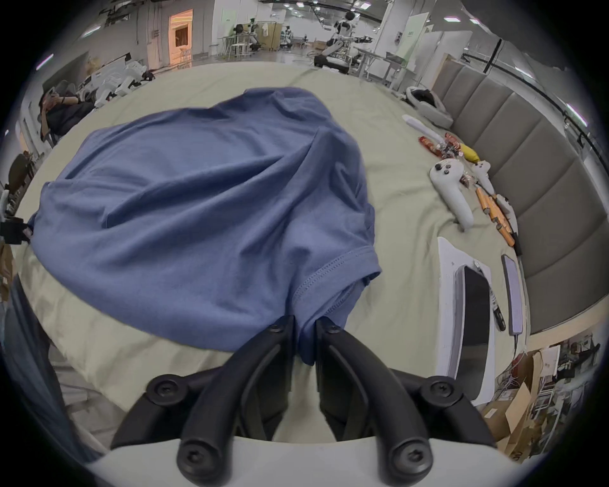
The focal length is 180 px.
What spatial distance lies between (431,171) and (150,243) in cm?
40.4

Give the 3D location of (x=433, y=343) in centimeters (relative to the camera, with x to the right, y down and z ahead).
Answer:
(12.3, 9.5, 12.6)

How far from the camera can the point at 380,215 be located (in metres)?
0.183

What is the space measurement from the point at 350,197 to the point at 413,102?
0.698m

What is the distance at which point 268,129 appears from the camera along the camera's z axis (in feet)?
0.663

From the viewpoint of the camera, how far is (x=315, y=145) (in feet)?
0.531

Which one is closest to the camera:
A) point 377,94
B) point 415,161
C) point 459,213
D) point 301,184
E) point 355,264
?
point 355,264

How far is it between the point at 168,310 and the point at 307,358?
10.4 cm

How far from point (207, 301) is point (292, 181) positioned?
4.75 inches

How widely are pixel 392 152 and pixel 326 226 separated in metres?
0.227

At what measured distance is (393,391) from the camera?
4.3 centimetres

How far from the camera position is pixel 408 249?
0.170 metres

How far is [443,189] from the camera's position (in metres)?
0.230

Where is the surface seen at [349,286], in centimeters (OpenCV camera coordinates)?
(3.1, 2.9, 11.9)

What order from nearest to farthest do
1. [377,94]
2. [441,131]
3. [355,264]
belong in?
1. [355,264]
2. [441,131]
3. [377,94]

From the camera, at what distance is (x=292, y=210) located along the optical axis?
0.150m

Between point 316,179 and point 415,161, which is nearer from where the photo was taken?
point 316,179

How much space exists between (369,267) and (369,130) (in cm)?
29.0

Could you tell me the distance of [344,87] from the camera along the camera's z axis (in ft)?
1.390

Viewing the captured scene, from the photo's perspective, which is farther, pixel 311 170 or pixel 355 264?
pixel 311 170

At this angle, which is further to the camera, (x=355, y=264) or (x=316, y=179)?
(x=316, y=179)

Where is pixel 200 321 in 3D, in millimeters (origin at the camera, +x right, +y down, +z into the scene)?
(-72, 54, 104)

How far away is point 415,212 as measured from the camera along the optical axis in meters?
0.200
